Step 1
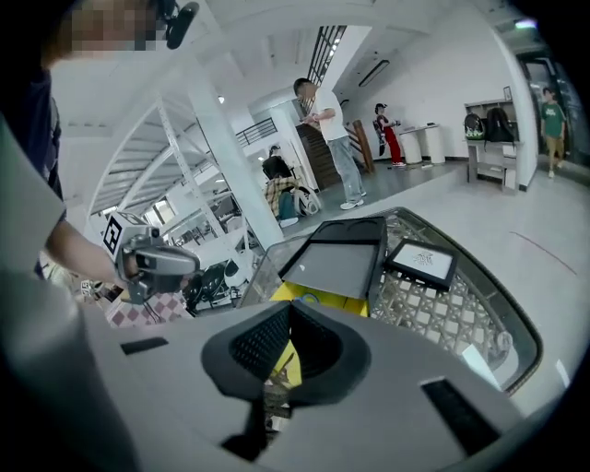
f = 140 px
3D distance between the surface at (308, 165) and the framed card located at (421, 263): 3188 mm.
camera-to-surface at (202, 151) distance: 967 mm.
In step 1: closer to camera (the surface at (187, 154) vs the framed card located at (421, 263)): The framed card located at (421, 263).
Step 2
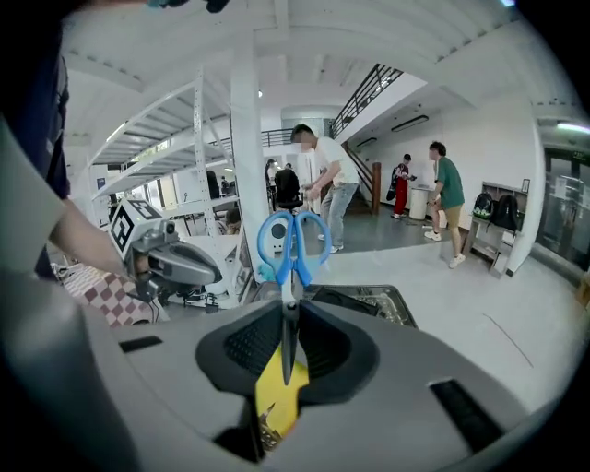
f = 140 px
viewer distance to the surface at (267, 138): 5567 mm.
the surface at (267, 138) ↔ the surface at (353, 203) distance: 4961 mm.
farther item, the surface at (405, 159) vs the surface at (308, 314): The surface at (405, 159).
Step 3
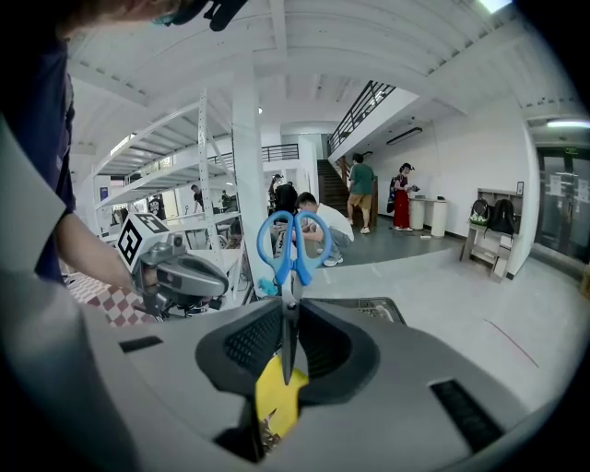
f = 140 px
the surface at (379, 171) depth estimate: 3988 mm.
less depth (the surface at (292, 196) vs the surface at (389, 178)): The surface at (292, 196).
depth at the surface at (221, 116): 897 mm.
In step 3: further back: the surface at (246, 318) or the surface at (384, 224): The surface at (384, 224).
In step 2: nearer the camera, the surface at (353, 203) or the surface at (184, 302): The surface at (184, 302).
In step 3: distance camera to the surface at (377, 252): 1840 mm.
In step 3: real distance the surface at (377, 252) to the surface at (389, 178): 3133 mm.
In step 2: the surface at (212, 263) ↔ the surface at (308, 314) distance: 176 mm.
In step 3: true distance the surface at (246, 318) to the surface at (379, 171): 5276 mm.
